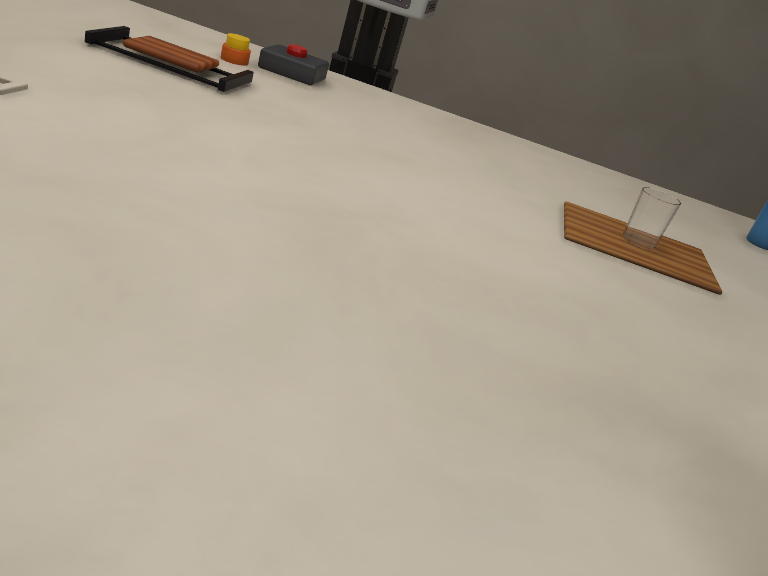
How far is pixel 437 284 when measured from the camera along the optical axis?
97.7cm

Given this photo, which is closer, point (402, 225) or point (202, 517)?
point (202, 517)

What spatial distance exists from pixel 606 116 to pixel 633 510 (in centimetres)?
306.4

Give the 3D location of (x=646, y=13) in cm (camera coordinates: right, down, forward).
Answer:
(119.9, -125.4, 320.4)

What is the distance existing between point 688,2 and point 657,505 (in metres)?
3.082

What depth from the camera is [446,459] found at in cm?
65.7

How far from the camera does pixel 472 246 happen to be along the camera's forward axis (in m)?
1.135

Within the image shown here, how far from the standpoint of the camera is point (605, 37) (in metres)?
3.282

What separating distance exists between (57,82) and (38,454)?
0.927 meters

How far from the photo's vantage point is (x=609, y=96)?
338.2cm

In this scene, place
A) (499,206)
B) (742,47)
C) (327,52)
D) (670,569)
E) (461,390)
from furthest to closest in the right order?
(327,52)
(742,47)
(499,206)
(461,390)
(670,569)

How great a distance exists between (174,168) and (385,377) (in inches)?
20.85

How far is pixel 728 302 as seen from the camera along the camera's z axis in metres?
1.253

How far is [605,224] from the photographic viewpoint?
4.640ft

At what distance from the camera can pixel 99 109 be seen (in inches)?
46.83

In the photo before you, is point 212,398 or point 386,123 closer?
point 212,398

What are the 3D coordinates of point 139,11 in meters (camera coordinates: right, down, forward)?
(-0.672, -0.759, 1.926)

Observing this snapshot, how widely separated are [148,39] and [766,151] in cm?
293.3

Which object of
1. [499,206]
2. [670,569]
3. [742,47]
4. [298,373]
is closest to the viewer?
[670,569]

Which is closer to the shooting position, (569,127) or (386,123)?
(386,123)

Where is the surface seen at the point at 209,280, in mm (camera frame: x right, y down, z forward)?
(-202, -9, 813)

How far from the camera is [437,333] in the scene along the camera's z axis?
0.858 metres

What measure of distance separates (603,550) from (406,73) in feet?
10.579
